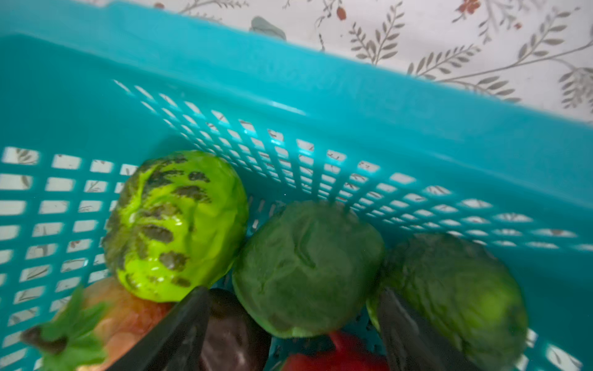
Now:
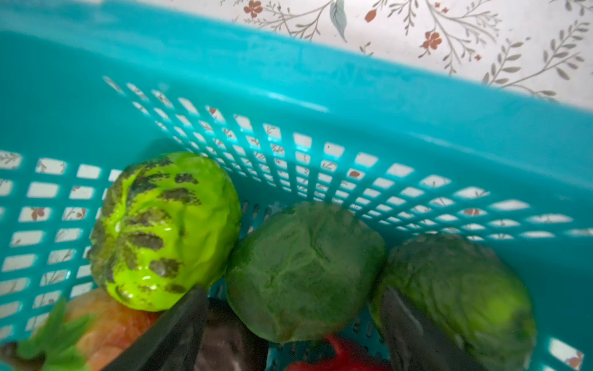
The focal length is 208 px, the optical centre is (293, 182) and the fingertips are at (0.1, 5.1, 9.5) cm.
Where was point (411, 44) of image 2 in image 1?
[444, 8]
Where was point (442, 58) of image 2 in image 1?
[478, 25]
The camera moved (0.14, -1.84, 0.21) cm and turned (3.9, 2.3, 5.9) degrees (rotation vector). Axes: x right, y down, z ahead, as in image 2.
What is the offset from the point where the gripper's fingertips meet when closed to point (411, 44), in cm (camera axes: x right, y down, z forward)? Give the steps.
Match in image 1: (444, 8)
Lens distortion: small
With the camera's turn undone = (444, 8) rotated by (-3.9, -2.3, -5.9) degrees = (408, 22)
Parallax in y = 22 − 44 = -22 px
Pixels from centre = 22 − 182 = -160 px
Depth = (focal length × move down − pixels from centre × move ahead) / parallax = (208 × (-1.84) − (-160) × 0.21) / (-22) = (-382.72 − (-33.6)) / (-22) = -349.12 / (-22) = 15.9 cm
Right of the camera ≈ 9.0 cm
Down from the camera ≈ -9.9 cm
Offset = (right, down, depth) − fingertips = (9.0, -9.9, 15.9) − (0.1, 5.1, 9.5) = (8.9, -15.0, 6.4) cm
Is that point where the fingertips would close? no
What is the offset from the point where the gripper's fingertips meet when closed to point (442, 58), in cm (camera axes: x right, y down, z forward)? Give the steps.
Match in image 1: (478, 25)
Lens distortion: small
With the camera's turn undone = (478, 25) rotated by (-3.9, -2.3, -5.9) degrees = (440, 35)
Parallax in y = 35 − 58 = -23 px
Pixels from centre = 35 − 182 = -147 px
Depth = (focal length × move down − pixels from centre × move ahead) / parallax = (208 × (-1.84) − (-147) × 0.21) / (-23) = (-382.72 − (-30.87)) / (-23) = -351.85 / (-23) = 15.3 cm
Right of the camera ≈ 11.0 cm
Down from the camera ≈ -8.5 cm
Offset = (right, down, depth) − fingertips = (11.0, -8.5, 15.3) − (0.1, 5.1, 9.5) = (10.9, -13.6, 5.8) cm
Is that point where the fingertips would close? no
